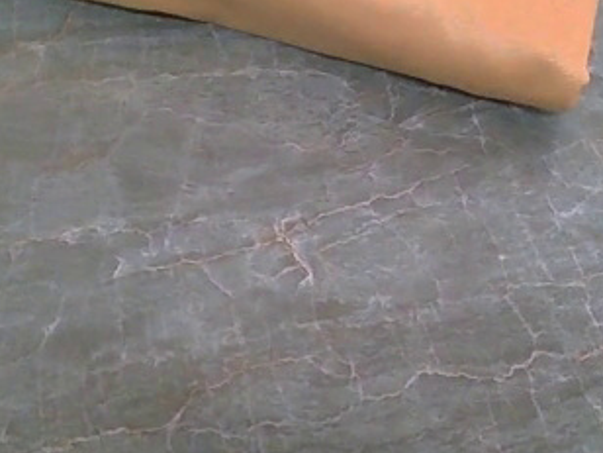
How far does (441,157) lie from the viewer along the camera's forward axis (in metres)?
0.22

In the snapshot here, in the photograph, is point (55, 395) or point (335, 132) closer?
point (55, 395)

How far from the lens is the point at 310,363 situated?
7.12 inches

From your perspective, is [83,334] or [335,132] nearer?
[83,334]

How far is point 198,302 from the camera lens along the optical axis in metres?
0.19

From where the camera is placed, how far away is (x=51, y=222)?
0.21m

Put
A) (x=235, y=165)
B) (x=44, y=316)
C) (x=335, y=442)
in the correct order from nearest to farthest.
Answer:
1. (x=335, y=442)
2. (x=44, y=316)
3. (x=235, y=165)

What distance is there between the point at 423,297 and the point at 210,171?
0.230 feet

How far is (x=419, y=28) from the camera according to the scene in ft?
0.69

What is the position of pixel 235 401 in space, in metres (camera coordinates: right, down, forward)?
(-0.015, 0.039, 0.176)

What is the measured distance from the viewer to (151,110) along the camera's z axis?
0.23 metres

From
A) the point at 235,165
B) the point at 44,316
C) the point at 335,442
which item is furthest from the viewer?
the point at 235,165

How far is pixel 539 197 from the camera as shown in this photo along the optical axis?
0.21 m

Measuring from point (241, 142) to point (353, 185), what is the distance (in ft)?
0.12

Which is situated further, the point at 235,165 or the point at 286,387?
the point at 235,165

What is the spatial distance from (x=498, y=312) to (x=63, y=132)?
0.14 meters

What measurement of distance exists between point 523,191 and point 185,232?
0.09 metres

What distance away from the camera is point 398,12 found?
21.0 cm

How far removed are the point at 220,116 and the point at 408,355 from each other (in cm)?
9.4

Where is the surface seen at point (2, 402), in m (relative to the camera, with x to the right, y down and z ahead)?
(-0.068, 0.040, 0.178)

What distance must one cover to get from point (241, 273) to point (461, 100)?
0.286 ft

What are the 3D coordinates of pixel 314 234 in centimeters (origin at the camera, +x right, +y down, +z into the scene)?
(0.3, 0.2, 20.3)

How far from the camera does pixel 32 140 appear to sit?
22.7 centimetres
